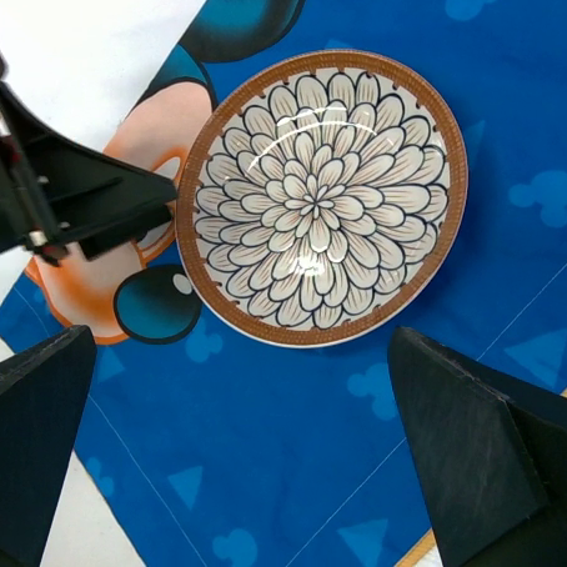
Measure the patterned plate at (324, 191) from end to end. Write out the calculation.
Real size ≈ 20.1 cm
Edge pixels: (231, 323), (411, 71)
Size in pixels = √((411 - 231)² + (323 - 71)²) = 310 px
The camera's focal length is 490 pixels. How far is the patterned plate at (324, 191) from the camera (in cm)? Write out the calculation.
Distance = focal length · real size / size in pixels = 490 · 20.1 / 310 = 31.8 cm
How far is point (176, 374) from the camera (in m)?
0.391
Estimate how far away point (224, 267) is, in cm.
36.8
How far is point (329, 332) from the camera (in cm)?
31.2
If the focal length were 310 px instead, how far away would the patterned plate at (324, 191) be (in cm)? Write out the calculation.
Distance = focal length · real size / size in pixels = 310 · 20.1 / 310 = 20.1 cm
